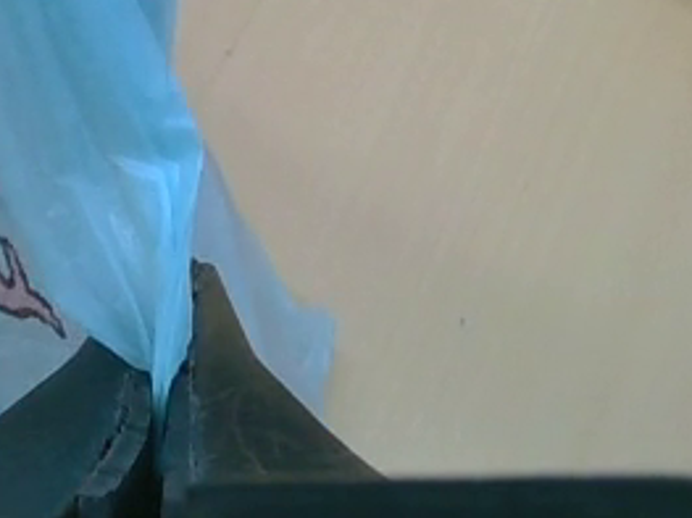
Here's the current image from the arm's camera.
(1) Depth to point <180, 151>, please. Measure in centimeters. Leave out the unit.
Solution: 12.2
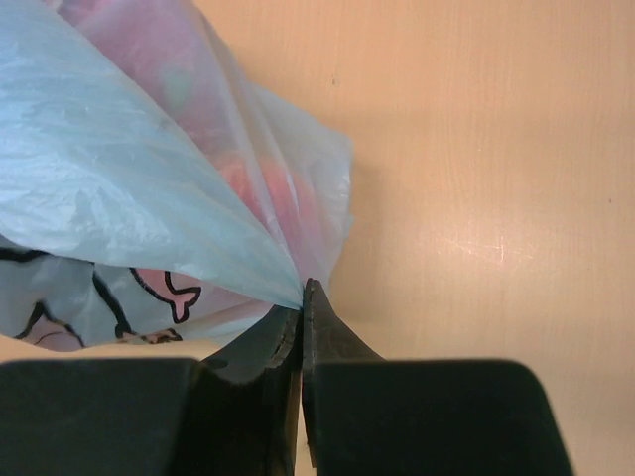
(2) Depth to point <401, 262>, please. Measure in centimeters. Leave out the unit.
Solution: 23.8
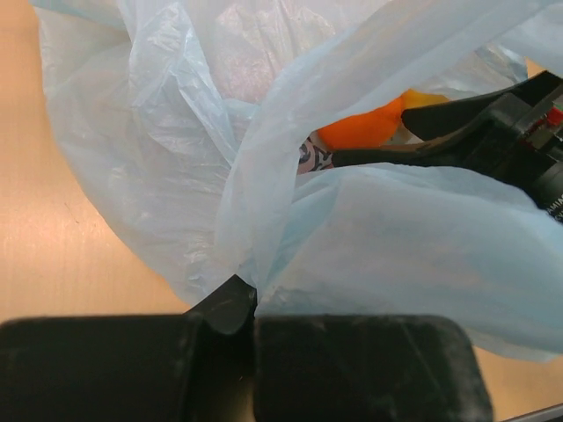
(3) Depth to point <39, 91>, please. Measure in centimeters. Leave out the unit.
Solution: 25.5
